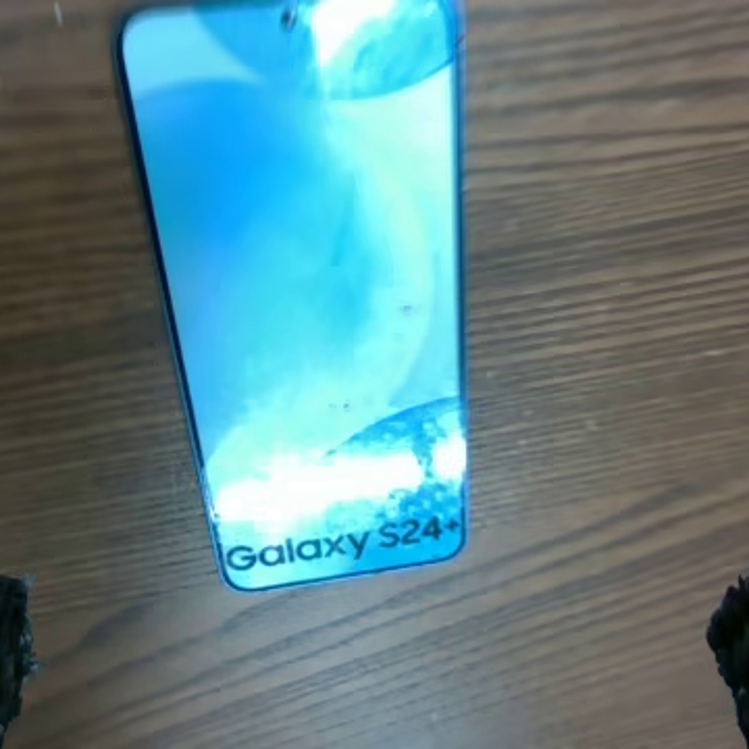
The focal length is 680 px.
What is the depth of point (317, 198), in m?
0.159
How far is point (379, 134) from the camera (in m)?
0.157
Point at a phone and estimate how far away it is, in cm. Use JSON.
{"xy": [292, 96], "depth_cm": 15.0}
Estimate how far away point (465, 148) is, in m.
0.168
